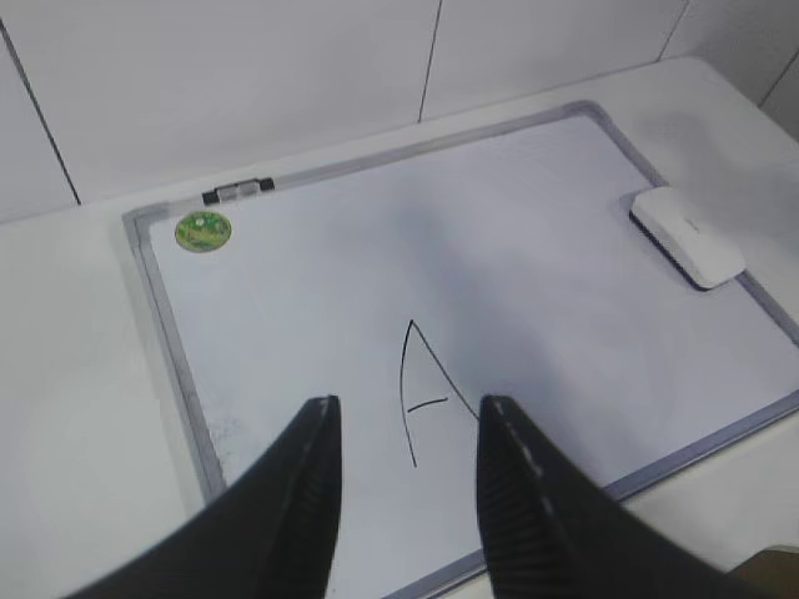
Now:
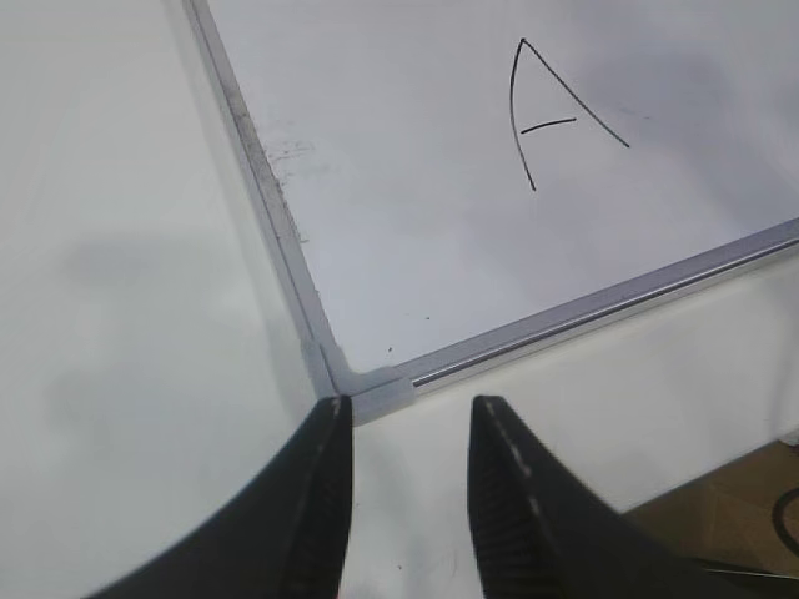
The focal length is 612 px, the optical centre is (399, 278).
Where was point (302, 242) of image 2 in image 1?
hidden
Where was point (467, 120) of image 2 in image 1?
[368, 399]
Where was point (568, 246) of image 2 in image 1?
[439, 518]
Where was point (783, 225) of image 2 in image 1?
hidden
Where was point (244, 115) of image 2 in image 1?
[192, 394]
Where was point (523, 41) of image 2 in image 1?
[412, 323]
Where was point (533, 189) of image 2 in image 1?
[415, 466]
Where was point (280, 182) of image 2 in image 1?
[220, 461]
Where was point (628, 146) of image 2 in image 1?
hidden
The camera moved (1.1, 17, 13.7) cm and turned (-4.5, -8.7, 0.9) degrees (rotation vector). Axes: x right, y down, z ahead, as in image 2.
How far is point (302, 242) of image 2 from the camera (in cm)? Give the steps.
Match in image 1: hidden, so can't triangulate
Depth by eye ~ 36.3 cm
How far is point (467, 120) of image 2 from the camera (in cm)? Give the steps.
Match in image 1: (368, 399)
Lens distortion: small
Corrected for the turn = (368, 399) rotated by (4.5, 8.7, -0.9) degrees = (463, 350)
Disparity in y = 350 - 120 = 230 px
Pixels from centre = 350 - 278 = 72 px
Depth = (focal length * move down - pixels from centre * move ahead) / disparity = (612 * 17 - 72 * 13.7) / 230 = (10404 - 986.4) / 230 = 9417.6 / 230 = 40.9 cm
